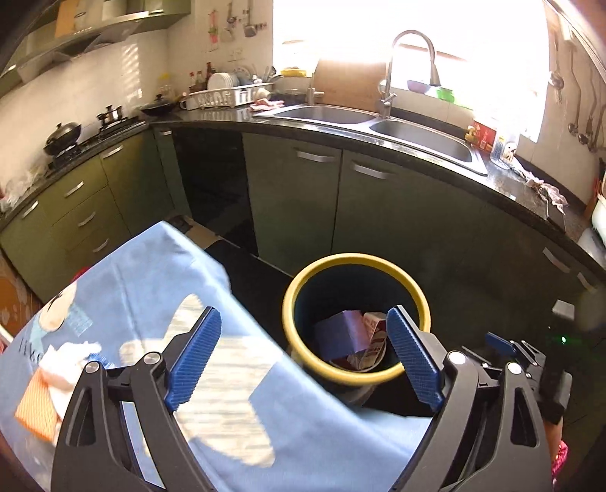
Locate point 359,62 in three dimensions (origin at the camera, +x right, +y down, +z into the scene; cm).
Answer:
(27.4, -87.3, 79.8)

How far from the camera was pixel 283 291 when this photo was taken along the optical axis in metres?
1.097

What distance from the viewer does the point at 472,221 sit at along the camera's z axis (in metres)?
0.472

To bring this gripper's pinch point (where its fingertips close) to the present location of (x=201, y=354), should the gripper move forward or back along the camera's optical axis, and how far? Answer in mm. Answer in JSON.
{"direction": "back", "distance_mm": 43}

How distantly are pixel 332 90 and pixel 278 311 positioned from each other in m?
1.075

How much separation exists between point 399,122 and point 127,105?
1.890 metres

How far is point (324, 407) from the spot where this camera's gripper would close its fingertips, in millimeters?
141

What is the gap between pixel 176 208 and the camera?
152.3 cm

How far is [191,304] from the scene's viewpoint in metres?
0.280

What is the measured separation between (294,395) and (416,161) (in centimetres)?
53.6

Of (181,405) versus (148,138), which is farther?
(148,138)

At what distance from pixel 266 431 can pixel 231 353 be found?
0.319ft

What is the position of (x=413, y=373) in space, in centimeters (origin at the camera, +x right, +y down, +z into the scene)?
(4.6, 5.1, 7.8)

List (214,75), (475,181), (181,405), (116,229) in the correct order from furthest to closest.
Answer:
(116,229) → (214,75) → (475,181) → (181,405)

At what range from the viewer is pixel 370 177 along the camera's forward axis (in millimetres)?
588

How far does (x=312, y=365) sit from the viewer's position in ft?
0.888

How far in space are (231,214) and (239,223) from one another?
58mm

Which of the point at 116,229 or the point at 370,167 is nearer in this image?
the point at 370,167

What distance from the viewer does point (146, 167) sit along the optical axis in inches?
46.86

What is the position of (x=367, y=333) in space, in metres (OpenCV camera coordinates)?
(0.124, 0.154, 0.399)

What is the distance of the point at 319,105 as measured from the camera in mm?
953

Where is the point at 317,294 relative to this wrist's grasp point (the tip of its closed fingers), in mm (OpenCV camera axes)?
(32, 46, 285)

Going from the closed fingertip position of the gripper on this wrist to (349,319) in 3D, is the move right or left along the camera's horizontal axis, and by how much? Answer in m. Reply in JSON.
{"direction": "right", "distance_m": 0.086}

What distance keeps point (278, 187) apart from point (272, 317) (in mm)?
562

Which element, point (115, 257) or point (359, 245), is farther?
point (359, 245)

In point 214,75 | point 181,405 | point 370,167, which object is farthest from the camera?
point 214,75

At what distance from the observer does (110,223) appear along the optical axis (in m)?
1.111
